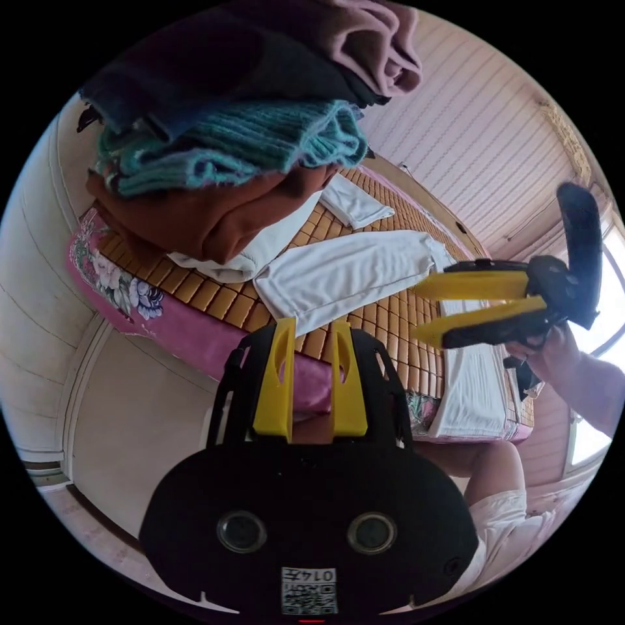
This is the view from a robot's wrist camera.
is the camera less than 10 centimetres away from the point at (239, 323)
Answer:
no
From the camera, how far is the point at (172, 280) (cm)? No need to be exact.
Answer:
19
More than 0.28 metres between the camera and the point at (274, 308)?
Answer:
no
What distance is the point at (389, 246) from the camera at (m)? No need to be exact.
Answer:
0.39
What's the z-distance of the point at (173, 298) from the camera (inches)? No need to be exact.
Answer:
7
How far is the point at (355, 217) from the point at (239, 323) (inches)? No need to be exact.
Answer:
14
